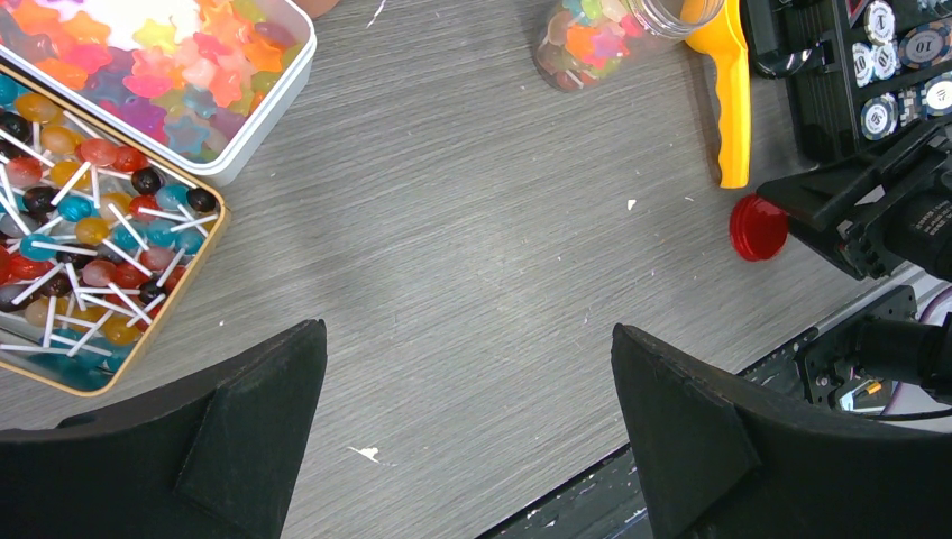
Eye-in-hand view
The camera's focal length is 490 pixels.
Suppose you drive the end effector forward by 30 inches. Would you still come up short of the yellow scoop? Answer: Nope.
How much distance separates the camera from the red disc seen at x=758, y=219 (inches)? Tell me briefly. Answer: The depth is 17.5 inches.
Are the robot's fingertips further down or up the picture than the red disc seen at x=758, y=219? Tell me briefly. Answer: The robot's fingertips are further down in the picture.
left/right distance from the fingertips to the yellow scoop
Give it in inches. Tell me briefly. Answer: Something like 7.8 inches to the right.
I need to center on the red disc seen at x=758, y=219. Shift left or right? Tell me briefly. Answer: Looks like right.
